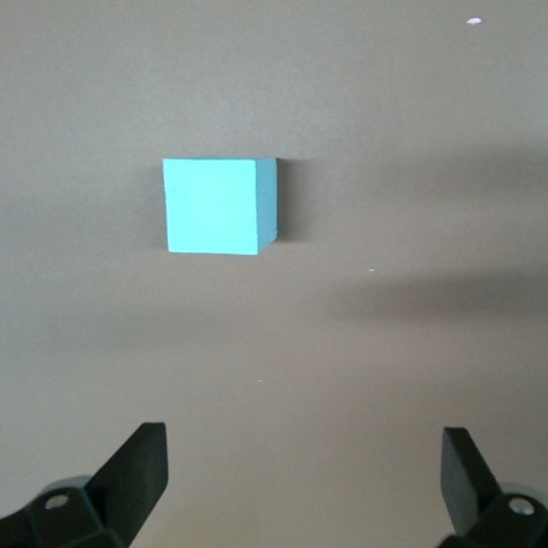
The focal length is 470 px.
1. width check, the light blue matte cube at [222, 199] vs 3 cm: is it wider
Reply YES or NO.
YES.
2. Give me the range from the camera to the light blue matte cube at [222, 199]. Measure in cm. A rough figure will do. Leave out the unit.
29
